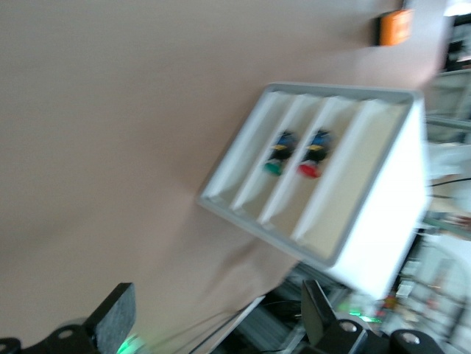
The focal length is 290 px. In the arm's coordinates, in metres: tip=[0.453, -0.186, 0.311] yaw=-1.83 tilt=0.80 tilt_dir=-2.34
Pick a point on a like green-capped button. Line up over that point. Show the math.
Like green-capped button: at (275, 167)
Going straight down, the gripper lands at: (68, 153)
Gap right in the picture: about 0.287 m
Gap up in the picture: about -0.072 m
Picture right, in the arm's axes = (cos(yaw), sin(yaw)) = (cos(-1.83), sin(-1.83)) = (-0.256, -0.967)
Picture up, in the arm's axes = (-sin(yaw), cos(yaw)) = (0.967, -0.256)
Move = gap right * picture right + gap up * picture up = 0.287 * (-0.256, -0.967) + (-0.072) * (0.967, -0.256) = (-0.143, -0.259) m
Goal = tip + move = (0.453, -0.186) + (-0.143, -0.259) = (0.310, -0.445) m
Distance to move = sqrt((-0.143)^2 + (-0.259)^2) = 0.296 m
Already lined up (within 0.02 m)? 0.296 >= 0.02, so no
